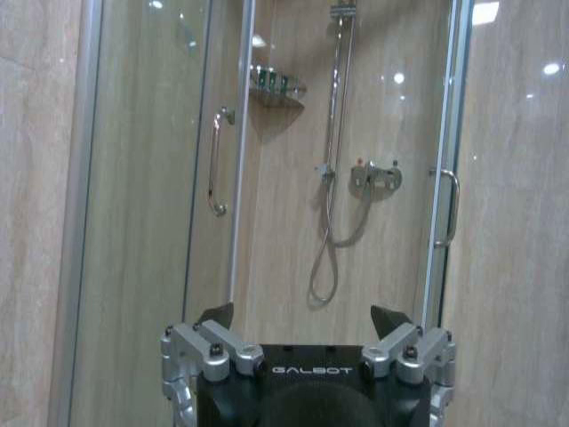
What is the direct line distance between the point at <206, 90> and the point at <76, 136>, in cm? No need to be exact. Approximately 39 cm.
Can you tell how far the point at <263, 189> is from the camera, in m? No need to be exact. Approximately 1.38 m.
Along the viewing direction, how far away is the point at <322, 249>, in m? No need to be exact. Approximately 1.26 m.
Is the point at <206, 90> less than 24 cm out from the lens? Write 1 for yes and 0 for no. 0
